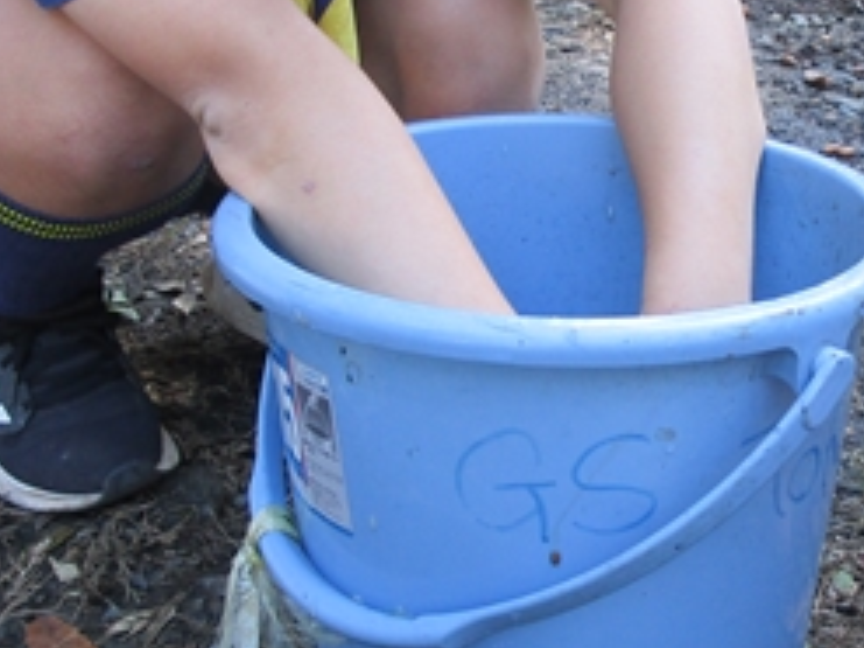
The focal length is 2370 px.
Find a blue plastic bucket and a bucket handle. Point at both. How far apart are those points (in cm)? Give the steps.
Blue plastic bucket: pixel (564, 502), depth ≈ 101.7 cm
Bucket handle: pixel (564, 593), depth ≈ 101.8 cm
Offset in the image plane ≈ 3.9 cm
Depth offset = 101.8 - 101.7 = 0.1 cm
Total distance = sqrt(offset in the image plane^2 + depth offset^2) = sqrt(3.9^2 + 0.1^2) = 3.9 cm
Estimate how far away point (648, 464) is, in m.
1.01
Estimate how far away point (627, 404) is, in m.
0.99
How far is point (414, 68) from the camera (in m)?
1.42
